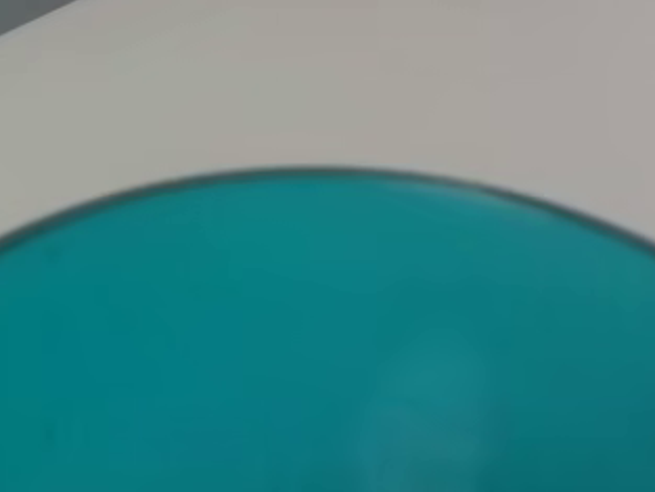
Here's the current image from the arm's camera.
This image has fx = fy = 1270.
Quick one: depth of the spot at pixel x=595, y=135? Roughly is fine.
30 cm.
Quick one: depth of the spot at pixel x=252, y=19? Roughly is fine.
34 cm.
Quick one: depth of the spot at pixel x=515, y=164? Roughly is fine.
28 cm.
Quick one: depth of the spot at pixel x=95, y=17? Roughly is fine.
33 cm.
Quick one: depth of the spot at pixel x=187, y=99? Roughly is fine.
30 cm.
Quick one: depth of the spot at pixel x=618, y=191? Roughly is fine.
28 cm.
